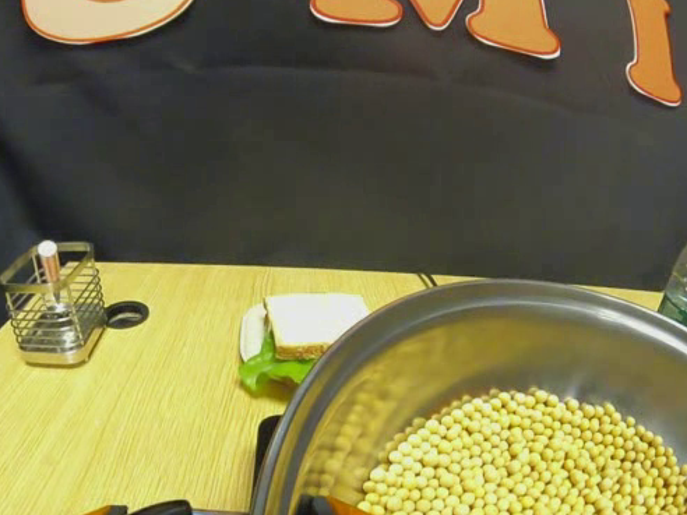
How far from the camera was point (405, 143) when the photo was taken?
561mm

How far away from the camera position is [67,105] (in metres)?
0.478

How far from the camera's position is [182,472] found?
24.8cm

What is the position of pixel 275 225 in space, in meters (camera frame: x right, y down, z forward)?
(-0.090, -0.050, 0.595)

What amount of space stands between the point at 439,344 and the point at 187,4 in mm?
516

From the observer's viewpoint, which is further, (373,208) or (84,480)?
(373,208)

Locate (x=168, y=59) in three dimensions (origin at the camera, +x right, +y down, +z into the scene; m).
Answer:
(-0.194, -0.291, 0.474)

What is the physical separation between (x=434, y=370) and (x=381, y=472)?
0.198 feet

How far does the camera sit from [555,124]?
55.0 cm

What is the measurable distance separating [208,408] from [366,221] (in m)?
0.375

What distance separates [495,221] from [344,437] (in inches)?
20.79

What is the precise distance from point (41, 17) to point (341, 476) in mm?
661

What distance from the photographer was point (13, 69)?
437mm

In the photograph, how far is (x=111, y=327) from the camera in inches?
15.60

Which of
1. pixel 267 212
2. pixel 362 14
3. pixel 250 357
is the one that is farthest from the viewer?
pixel 267 212

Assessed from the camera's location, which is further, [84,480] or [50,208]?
[50,208]

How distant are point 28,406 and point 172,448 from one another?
13.2 centimetres

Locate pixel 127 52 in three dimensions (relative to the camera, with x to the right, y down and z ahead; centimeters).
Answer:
(-24.4, -31.0, 46.0)

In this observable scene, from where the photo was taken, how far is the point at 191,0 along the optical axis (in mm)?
442

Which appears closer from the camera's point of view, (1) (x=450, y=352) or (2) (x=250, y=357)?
(1) (x=450, y=352)

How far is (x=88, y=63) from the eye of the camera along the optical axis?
45.7 cm

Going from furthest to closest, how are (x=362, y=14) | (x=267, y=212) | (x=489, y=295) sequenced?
(x=267, y=212)
(x=362, y=14)
(x=489, y=295)

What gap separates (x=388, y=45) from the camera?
1.640 feet
